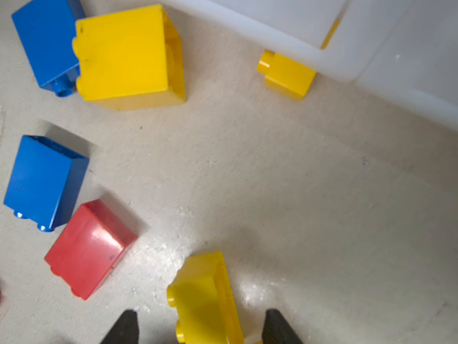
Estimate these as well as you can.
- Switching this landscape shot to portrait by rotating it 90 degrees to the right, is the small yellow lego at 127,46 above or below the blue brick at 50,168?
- Below
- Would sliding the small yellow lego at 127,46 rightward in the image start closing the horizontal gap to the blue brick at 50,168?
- No
